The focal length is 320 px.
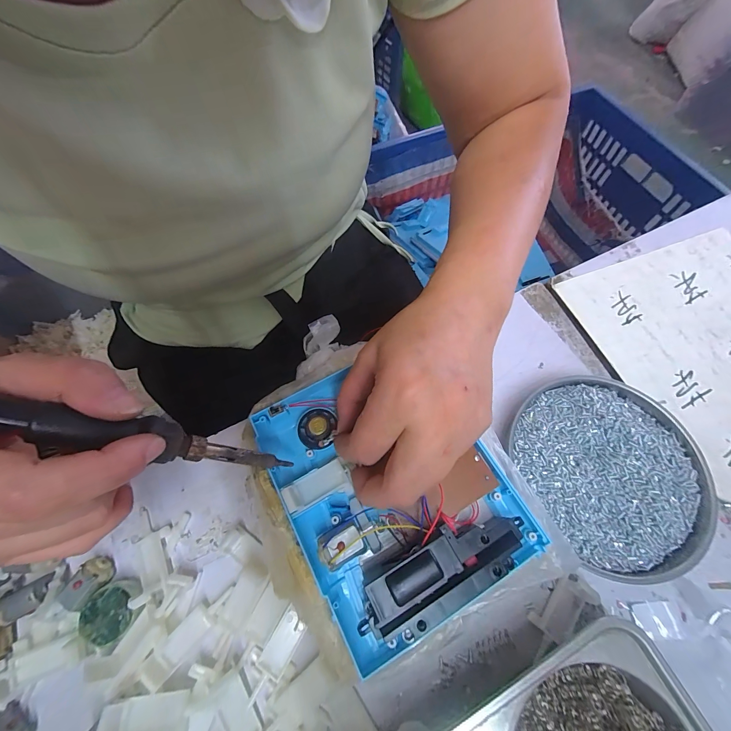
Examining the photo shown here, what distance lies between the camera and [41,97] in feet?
0.44

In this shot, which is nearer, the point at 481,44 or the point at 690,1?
the point at 481,44

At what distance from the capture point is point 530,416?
0.831 feet

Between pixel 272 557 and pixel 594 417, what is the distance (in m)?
0.25

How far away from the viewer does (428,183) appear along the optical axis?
0.95m

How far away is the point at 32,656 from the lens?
0.20 m

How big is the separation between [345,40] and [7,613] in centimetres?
39.2

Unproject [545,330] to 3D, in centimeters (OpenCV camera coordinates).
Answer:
(16.9, -3.3, 30.0)

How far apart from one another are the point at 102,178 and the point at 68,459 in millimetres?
135

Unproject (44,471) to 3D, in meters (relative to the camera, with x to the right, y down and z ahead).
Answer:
(-0.110, 0.037, 0.110)

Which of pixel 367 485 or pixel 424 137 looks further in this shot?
pixel 424 137

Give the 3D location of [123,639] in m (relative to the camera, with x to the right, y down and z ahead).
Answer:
(-0.149, 0.169, 0.198)

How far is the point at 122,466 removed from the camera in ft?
0.41

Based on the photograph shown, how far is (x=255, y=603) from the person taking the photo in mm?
210

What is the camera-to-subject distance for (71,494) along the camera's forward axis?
0.11 meters

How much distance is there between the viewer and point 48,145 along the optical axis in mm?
143

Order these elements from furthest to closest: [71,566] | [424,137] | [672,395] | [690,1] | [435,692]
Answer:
[690,1] > [424,137] > [672,395] > [71,566] > [435,692]

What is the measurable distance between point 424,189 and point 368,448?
3.266ft

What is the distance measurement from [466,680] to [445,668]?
13 millimetres

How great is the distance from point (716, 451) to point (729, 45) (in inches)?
89.32

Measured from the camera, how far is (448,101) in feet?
0.81

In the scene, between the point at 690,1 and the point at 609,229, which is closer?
the point at 609,229

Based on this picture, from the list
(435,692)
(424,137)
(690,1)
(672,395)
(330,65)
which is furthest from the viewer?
(690,1)
